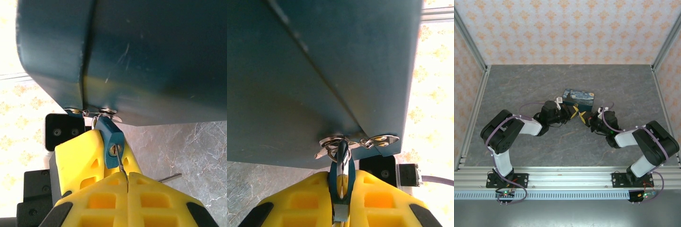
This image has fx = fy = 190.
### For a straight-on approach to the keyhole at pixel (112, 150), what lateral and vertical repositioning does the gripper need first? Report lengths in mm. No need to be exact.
Left by 10 mm; up by 5 mm.

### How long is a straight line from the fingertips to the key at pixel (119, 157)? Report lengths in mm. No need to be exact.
About 20 mm.

